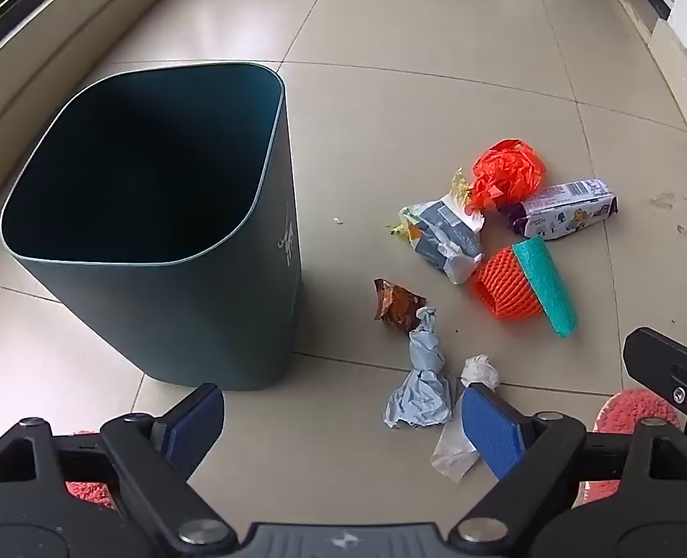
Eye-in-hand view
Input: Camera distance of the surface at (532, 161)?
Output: 64.1 centimetres
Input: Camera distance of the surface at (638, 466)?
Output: 6.8 centimetres
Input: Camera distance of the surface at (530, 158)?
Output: 64.0 centimetres
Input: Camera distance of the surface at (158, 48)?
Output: 92.6 centimetres
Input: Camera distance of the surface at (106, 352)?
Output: 54.3 centimetres
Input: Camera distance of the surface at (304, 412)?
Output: 50.7 centimetres
